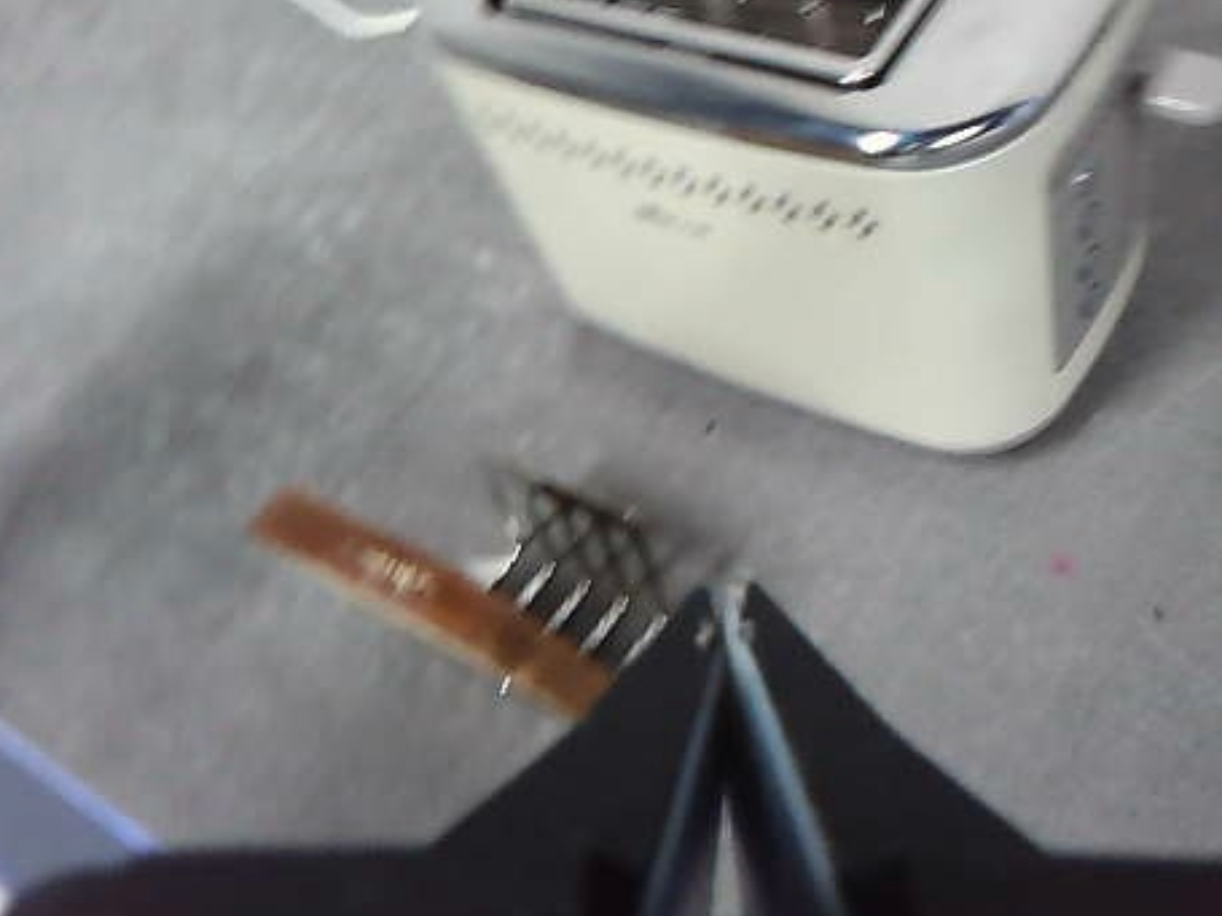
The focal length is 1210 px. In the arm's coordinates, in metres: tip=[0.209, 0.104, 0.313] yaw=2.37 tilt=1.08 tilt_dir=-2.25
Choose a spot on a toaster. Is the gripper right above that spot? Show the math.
Toaster: pixel (790, 229)
Where the gripper would land: below the image
Gap right in the image ≈ -0.007 m
Gap up in the image ≈ 0.236 m
Image right, in the arm's axes = (cos(yaw), sin(yaw)) = (cos(2.37), sin(2.37)) = (-0.717, 0.697)
Image up, in the arm's axes = (-sin(yaw), cos(yaw)) = (-0.697, -0.717)
Move = gap right × image right + gap up × image up = -0.007 × (-0.717, 0.697) + 0.236 × (-0.697, -0.717) = (-0.159, -0.174) m
New position = tip + move = (0.209, 0.104) + (-0.159, -0.174) = (0.050, -0.070) m
Distance to move = √((-0.159)² + (-0.174)²) = 0.236 m
Lined up (within 0.02 m)? 0.236 ≥ 0.02, so no
